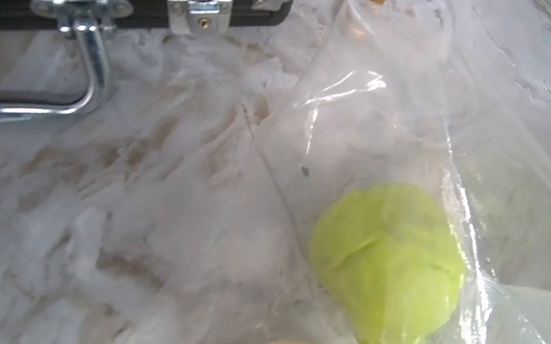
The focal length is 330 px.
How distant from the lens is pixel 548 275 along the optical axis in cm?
21.6

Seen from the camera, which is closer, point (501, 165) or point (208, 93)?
point (208, 93)

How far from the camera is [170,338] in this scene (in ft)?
0.525

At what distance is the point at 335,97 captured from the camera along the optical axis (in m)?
0.206

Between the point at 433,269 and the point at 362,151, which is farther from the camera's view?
the point at 362,151

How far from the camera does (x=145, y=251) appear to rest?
0.546 ft

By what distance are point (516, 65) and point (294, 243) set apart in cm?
22.3

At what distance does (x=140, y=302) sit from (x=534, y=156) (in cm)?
27.9

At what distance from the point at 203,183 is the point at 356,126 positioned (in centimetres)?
9.6

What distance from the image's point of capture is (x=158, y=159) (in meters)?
0.176

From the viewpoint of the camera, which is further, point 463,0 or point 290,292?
point 463,0

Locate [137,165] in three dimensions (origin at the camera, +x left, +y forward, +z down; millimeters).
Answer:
(65, 174, -2)

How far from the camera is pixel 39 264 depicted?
15.7 cm

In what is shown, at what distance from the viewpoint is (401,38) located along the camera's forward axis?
227 mm

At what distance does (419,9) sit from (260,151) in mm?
154

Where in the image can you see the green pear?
[387, 273]

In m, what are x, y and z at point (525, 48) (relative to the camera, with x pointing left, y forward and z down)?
(-0.202, 0.254, -0.093)

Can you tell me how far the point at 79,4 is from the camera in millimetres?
144
